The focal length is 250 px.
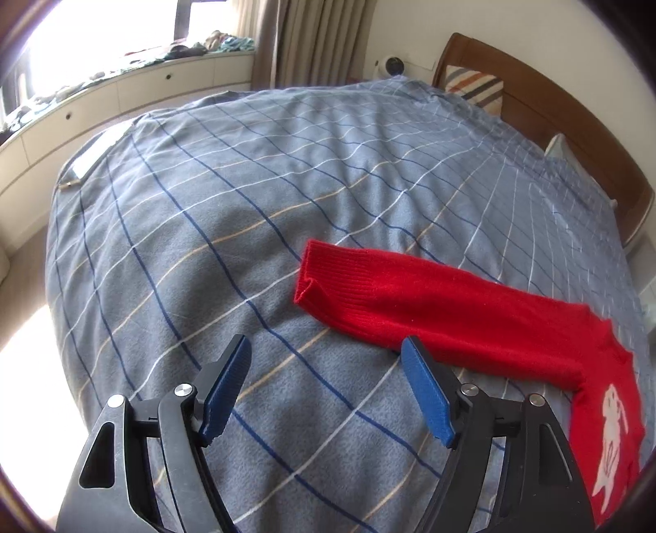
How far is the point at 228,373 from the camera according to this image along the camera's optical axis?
8.4 cm

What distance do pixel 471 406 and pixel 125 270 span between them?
22.0 cm

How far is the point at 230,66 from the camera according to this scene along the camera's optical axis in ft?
3.49

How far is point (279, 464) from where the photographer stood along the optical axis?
97 millimetres

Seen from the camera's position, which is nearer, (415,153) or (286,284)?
(286,284)

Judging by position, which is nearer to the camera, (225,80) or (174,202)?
(174,202)

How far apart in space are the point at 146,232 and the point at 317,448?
19.4cm

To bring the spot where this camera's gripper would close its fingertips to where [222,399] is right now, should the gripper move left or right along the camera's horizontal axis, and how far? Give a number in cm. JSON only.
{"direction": "left", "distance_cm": 3.5}

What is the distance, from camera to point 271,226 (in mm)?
193

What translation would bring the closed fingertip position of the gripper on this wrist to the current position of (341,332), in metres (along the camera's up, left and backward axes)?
(-0.003, -0.011, -0.027)

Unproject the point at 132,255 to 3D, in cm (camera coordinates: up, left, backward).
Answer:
(1.3, 14.9, -15.5)

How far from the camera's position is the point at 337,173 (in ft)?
0.89

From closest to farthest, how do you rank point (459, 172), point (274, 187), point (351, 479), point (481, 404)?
point (481, 404) → point (351, 479) → point (274, 187) → point (459, 172)

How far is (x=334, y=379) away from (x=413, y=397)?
0.169 feet

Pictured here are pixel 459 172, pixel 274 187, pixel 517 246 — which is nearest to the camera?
pixel 274 187

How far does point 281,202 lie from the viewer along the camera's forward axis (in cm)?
21.1

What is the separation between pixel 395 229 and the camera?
0.23 meters

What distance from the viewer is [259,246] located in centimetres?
18.1

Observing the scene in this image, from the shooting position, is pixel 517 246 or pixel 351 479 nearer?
pixel 351 479

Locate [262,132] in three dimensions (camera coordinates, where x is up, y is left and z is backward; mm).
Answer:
(194, 86, -307)

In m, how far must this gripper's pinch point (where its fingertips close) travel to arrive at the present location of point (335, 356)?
0.02

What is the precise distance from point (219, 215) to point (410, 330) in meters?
0.16

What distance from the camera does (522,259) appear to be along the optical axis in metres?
0.26

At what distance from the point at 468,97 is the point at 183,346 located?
1721mm

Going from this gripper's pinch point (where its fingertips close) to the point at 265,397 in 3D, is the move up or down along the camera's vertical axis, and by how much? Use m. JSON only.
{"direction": "down", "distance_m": 0.031}

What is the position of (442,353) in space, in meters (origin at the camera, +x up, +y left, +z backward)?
(-0.054, -0.079, -0.151)

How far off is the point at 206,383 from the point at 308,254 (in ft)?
0.40
